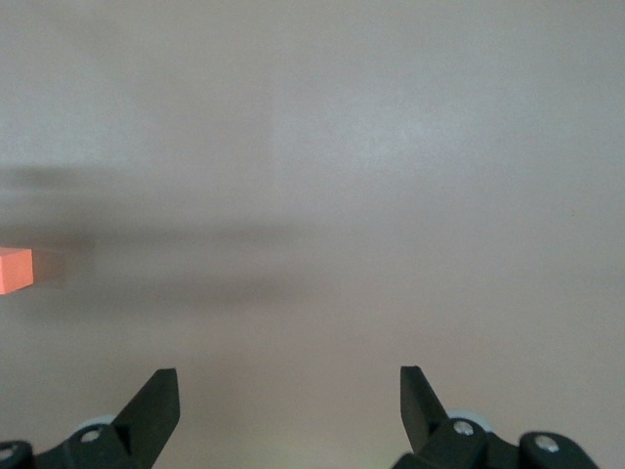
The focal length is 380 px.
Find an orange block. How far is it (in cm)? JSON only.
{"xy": [16, 261], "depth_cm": 59.8}
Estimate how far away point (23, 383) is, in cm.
67.5
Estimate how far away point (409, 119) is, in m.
0.58
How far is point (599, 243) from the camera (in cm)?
60.0
